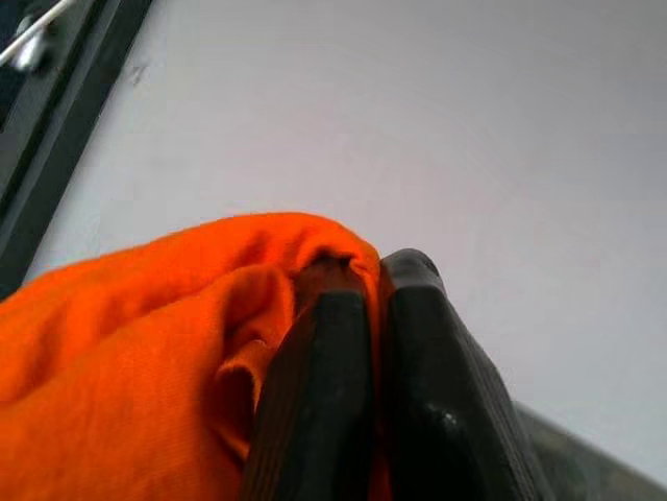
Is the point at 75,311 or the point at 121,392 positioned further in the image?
the point at 75,311

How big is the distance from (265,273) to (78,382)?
37 mm

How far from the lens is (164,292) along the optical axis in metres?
0.090

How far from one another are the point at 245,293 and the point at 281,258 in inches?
0.55

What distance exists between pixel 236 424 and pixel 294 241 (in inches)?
1.57

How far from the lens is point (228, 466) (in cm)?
6.7

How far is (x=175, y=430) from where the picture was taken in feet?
0.214

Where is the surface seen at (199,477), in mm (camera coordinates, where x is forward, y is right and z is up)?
(64, -20, -35)

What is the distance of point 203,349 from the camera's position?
7.1 cm

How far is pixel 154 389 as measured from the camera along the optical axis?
6.7 centimetres

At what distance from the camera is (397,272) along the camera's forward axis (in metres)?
0.079

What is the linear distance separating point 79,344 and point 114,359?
0.019m

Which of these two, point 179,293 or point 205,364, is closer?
point 205,364

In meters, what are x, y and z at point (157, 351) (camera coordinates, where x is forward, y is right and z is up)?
(0.070, -0.029, -0.018)

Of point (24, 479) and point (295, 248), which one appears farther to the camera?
point (295, 248)

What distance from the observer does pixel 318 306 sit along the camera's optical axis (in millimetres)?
67

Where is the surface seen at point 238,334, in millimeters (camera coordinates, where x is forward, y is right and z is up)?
(81, -18, -17)

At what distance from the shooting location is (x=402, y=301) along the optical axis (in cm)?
7.0

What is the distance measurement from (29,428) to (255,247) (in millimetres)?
51

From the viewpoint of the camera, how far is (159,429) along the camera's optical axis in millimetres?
65

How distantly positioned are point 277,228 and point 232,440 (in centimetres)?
4.5
